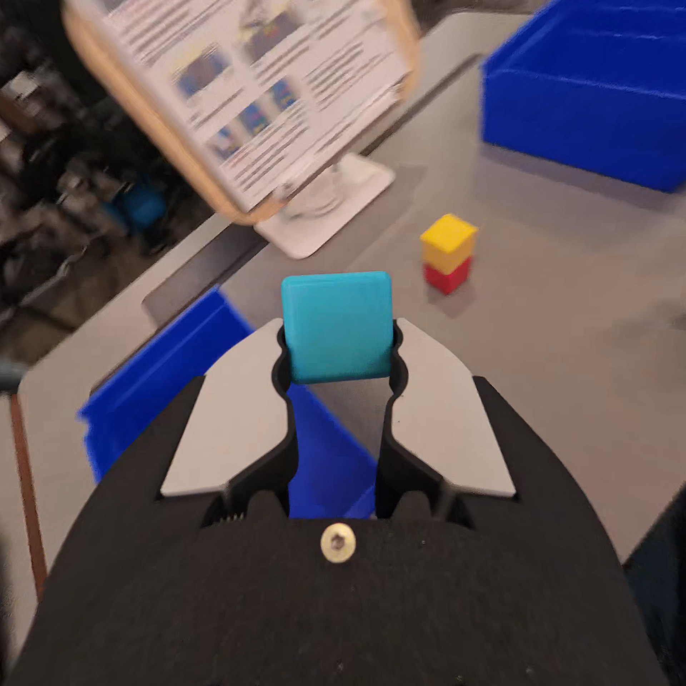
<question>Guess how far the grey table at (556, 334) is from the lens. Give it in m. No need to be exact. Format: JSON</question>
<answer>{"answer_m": 0.32}</answer>
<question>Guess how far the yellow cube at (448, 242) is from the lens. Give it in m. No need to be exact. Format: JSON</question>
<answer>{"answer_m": 0.31}</answer>
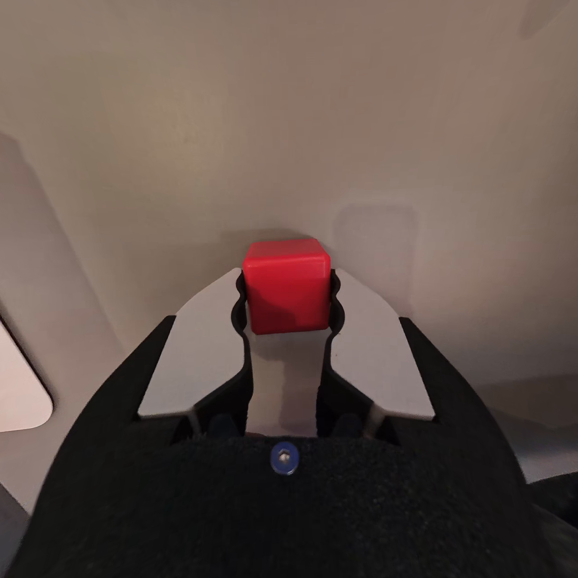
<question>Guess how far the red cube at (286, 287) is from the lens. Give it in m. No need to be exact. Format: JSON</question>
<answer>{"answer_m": 0.12}</answer>
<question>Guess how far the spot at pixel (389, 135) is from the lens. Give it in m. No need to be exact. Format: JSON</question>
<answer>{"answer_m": 0.13}</answer>
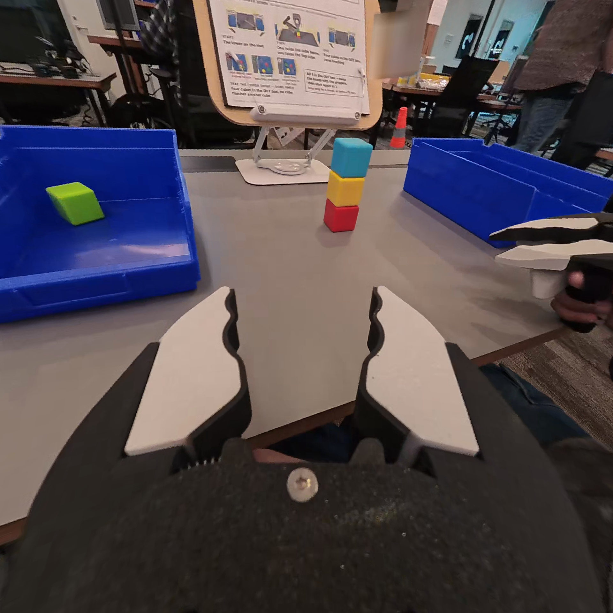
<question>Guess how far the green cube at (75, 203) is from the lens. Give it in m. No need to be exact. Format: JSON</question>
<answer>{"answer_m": 0.35}</answer>
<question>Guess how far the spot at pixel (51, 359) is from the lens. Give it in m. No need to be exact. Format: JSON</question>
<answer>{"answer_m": 0.22}</answer>
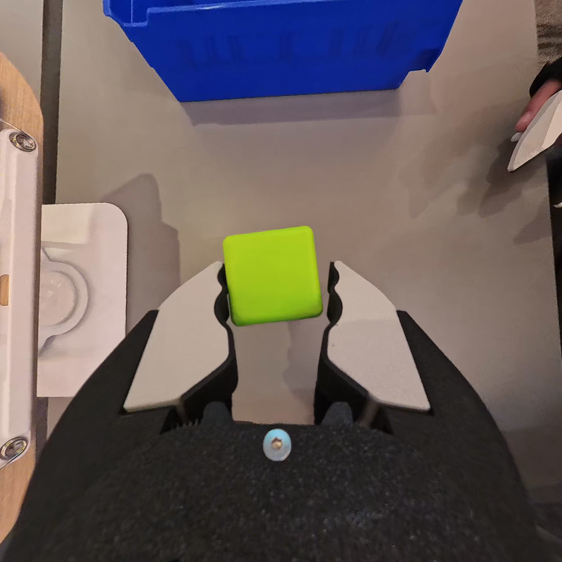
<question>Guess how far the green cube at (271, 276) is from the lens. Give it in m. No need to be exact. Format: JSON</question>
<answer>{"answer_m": 0.10}</answer>
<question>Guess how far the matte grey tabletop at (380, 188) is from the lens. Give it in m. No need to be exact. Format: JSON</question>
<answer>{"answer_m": 0.27}</answer>
